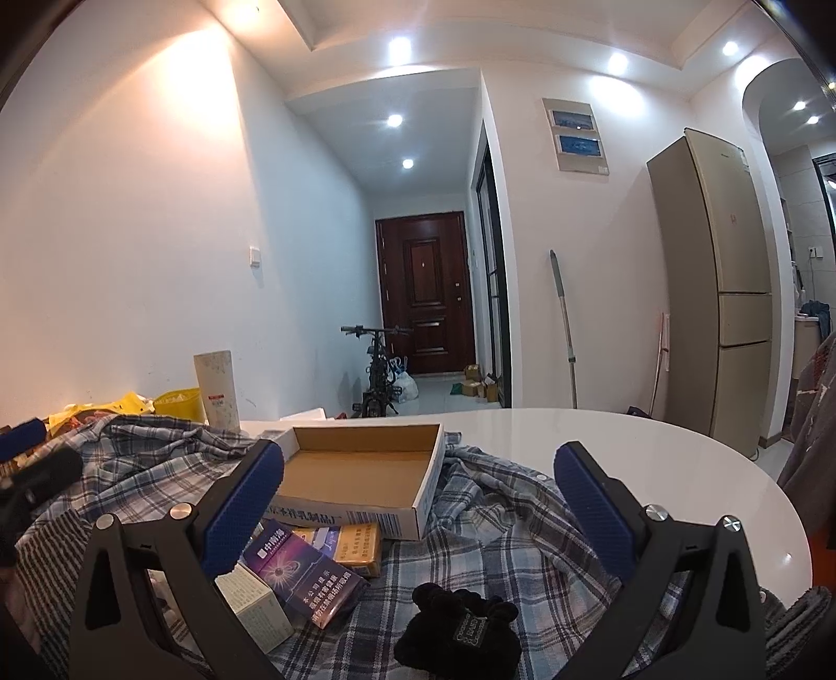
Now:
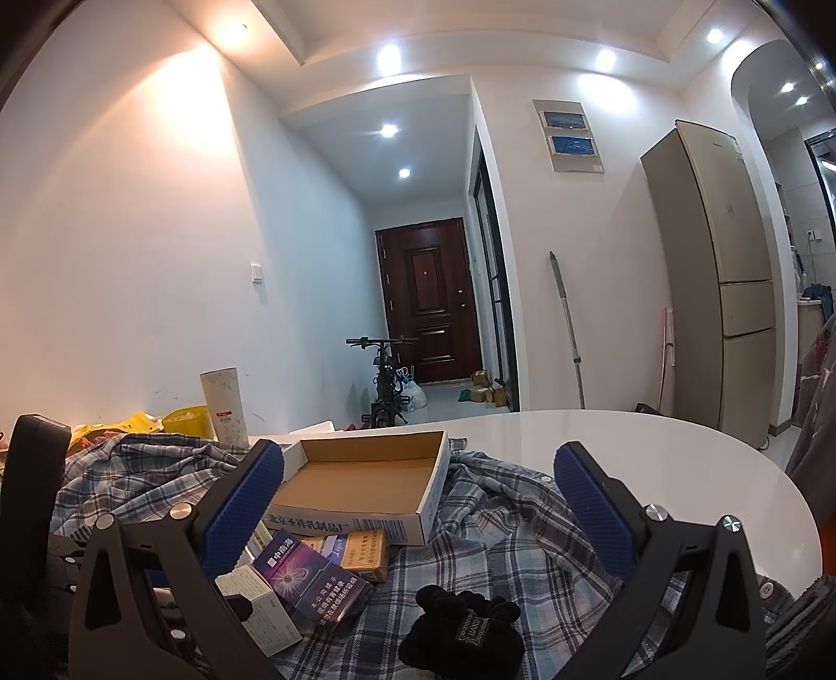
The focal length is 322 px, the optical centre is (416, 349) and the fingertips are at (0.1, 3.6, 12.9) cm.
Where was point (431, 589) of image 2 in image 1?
[429, 586]
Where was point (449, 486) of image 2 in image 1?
[444, 481]
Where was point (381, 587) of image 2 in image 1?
[375, 582]
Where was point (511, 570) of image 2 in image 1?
[506, 569]
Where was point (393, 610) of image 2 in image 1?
[386, 606]
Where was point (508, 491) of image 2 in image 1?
[504, 488]
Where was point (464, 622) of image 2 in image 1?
[462, 622]
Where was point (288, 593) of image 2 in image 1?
[279, 587]
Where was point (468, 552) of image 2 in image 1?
[463, 549]
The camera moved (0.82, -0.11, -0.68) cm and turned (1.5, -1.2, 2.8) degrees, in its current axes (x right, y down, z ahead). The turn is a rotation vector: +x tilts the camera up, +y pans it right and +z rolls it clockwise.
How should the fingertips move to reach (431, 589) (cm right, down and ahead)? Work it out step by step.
In image 1: (429, 586)
Lens distortion: too large to triangulate
Depth by eye ≈ 15.3 cm
Right of the camera ≈ 0.9 cm
Down from the camera ≈ 14.3 cm
From the fingertips = (right, down, depth) - fingertips = (0.9, 14.3, 15.3) - (0.1, 3.6, 12.9) = (0.8, 10.7, 2.4) cm
If I closed now, would that point be between the fingertips? no
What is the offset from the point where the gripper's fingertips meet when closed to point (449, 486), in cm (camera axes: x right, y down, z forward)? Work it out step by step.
In image 1: (444, 481)
Lens distortion: small
With the camera's turn undone = (444, 481) rotated by (-1.5, 1.2, -2.8) degrees = (458, 490)
Disparity in x = 458 - 449 = 9 px, too small to triangulate
Depth by eye ≈ 34.3 cm
Right of the camera ≈ 3.8 cm
Down from the camera ≈ 15.7 cm
From the fingertips = (right, down, depth) - fingertips = (3.8, 15.7, 34.3) - (0.1, 3.6, 12.9) = (3.7, 12.1, 21.4) cm
If I closed now, would that point be between the fingertips? no
